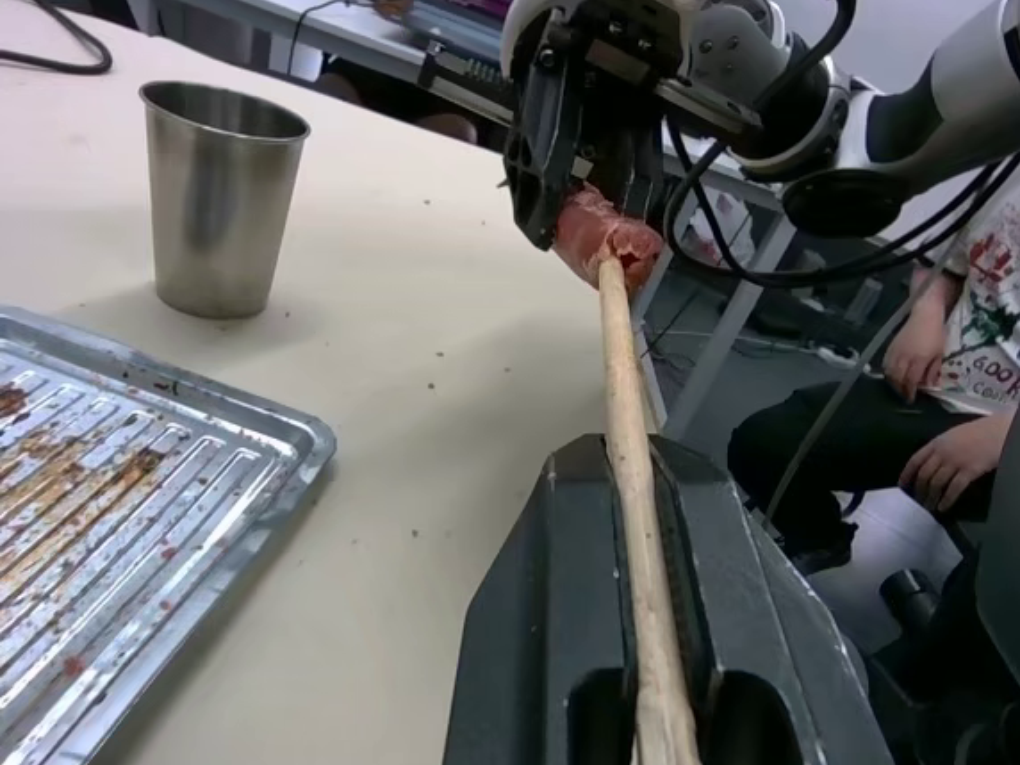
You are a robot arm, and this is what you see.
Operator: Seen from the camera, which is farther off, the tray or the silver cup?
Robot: the silver cup
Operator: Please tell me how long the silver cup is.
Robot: 96 mm
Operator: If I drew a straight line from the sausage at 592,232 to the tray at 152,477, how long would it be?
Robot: 156 mm
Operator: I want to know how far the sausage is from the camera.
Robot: 191 mm
